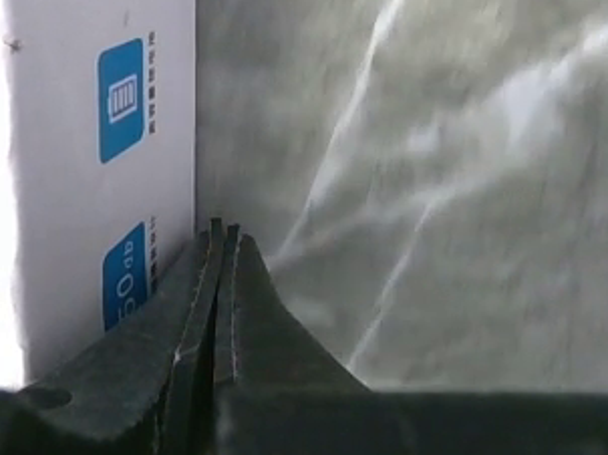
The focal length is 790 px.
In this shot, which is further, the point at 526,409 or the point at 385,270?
the point at 385,270

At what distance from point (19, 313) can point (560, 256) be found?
3.61 inches

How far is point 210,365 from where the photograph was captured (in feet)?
0.302

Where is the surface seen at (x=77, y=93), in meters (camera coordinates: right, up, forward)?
(-0.030, 0.018, 0.101)

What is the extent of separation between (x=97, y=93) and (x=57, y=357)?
3.6 centimetres

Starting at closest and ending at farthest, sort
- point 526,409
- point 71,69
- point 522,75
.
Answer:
point 526,409, point 71,69, point 522,75

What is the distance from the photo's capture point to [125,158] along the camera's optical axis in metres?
0.117

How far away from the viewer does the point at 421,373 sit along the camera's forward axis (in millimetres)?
156

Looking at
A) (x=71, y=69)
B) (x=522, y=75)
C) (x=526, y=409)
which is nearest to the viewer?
(x=526, y=409)

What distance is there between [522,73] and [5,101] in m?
0.083

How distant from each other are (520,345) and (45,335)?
87mm

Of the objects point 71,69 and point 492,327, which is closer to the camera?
point 71,69

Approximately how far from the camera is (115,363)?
87mm

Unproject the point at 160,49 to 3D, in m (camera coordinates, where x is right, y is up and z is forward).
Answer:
(-0.023, 0.028, 0.123)

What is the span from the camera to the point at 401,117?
13.8cm

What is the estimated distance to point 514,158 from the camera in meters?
0.137

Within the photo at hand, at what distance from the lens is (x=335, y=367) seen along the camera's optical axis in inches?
3.48

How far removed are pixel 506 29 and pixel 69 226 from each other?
76mm

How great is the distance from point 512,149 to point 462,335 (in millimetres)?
37

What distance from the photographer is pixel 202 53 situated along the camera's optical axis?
140 millimetres

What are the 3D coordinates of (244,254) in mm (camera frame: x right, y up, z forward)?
(-10, -4, 131)

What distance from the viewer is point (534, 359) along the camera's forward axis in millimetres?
151
